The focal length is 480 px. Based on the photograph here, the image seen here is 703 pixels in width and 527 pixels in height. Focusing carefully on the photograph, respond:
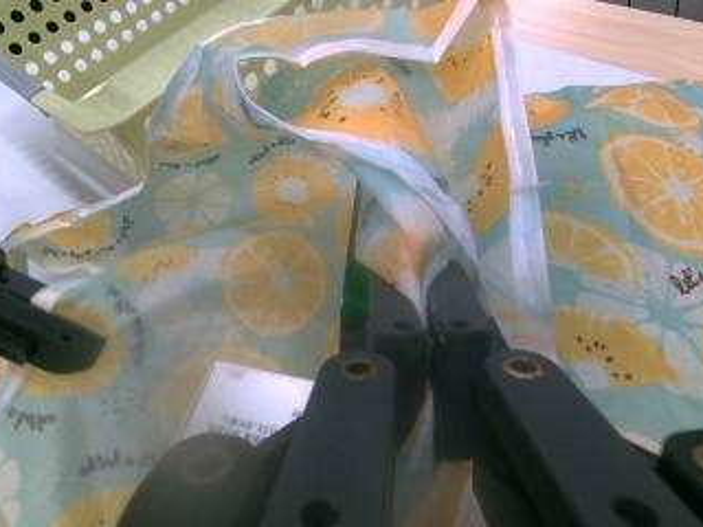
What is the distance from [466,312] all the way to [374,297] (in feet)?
0.059

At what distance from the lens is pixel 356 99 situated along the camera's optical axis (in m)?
0.144

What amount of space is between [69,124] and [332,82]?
0.464ft

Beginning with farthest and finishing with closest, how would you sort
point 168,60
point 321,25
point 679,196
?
point 168,60 > point 679,196 > point 321,25

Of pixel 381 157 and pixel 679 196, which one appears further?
pixel 679 196

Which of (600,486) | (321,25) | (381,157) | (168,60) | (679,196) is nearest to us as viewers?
(600,486)

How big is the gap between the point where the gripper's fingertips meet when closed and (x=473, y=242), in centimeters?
2.2

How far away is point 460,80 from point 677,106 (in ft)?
0.466

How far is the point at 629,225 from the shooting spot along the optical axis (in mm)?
193

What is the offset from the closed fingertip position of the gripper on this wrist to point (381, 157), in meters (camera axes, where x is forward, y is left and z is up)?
(0.001, 0.006, 0.032)

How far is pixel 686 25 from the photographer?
1.111 feet

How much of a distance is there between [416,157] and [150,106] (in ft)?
0.510

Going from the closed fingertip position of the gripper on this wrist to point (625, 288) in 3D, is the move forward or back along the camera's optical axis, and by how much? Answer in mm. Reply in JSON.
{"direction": "forward", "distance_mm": 72}

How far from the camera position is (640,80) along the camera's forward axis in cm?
28.9

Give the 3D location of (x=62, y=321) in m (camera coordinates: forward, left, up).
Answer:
(0.173, 0.102, -0.021)

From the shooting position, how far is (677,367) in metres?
0.170

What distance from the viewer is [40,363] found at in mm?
172

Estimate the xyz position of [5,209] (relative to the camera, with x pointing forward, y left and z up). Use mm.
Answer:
(336, 238, 37)

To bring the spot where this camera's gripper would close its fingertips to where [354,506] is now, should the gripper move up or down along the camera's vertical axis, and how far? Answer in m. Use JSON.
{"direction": "down", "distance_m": 0.018}

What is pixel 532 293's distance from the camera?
10.9cm

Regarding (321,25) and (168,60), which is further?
(168,60)

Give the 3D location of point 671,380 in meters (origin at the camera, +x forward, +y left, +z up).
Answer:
(0.169, -0.117, -0.043)

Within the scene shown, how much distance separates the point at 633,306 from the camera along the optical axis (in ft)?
0.595

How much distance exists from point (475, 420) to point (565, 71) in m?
0.298

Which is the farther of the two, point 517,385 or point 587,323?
point 587,323

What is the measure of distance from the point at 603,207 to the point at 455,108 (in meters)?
0.087

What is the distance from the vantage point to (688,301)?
0.180 metres
